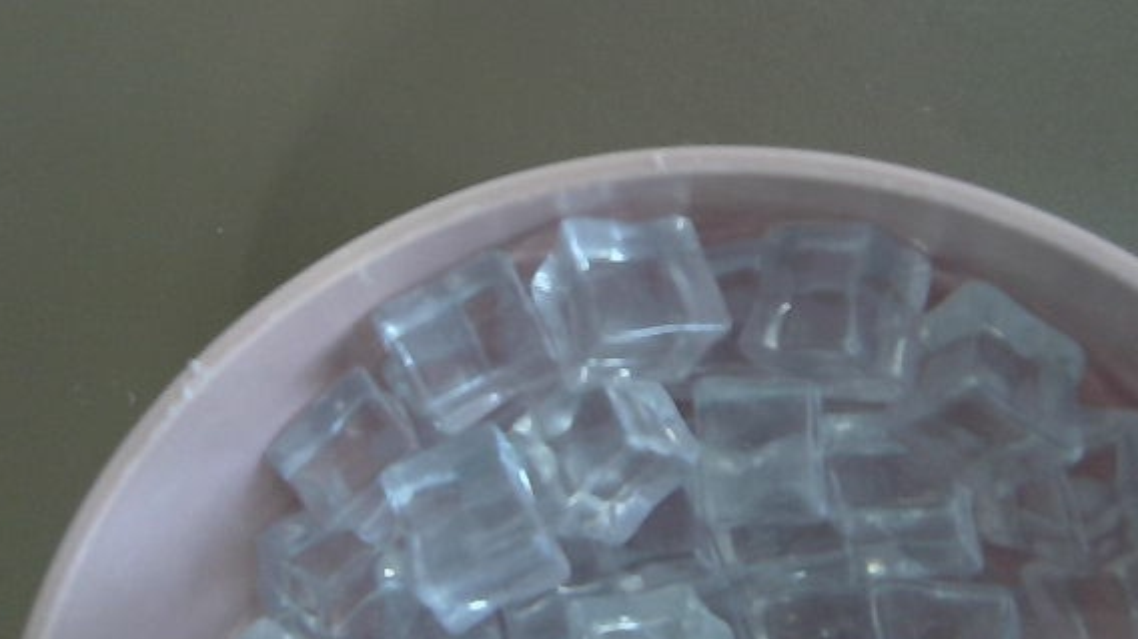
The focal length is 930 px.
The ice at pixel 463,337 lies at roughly 14.8 cm from the camera.
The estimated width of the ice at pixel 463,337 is 2.7 cm.
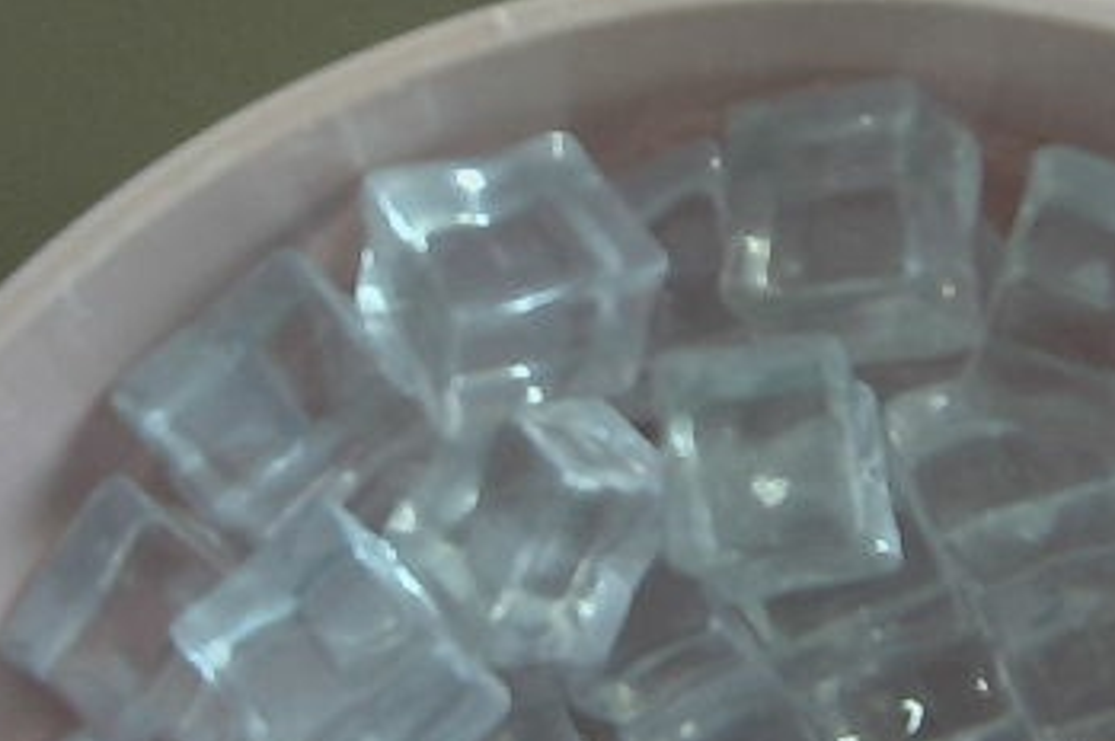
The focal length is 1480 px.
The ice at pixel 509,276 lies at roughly 15.1 cm from the camera.
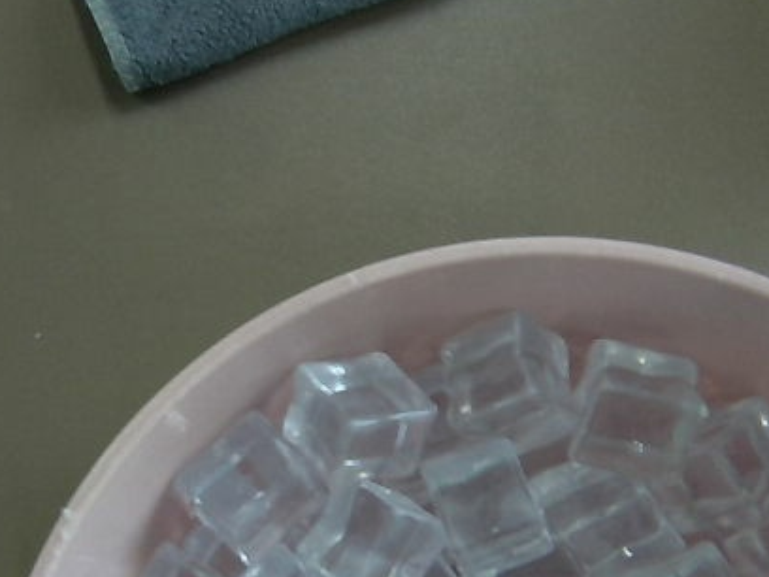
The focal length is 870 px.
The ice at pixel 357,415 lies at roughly 18.0 cm from the camera.
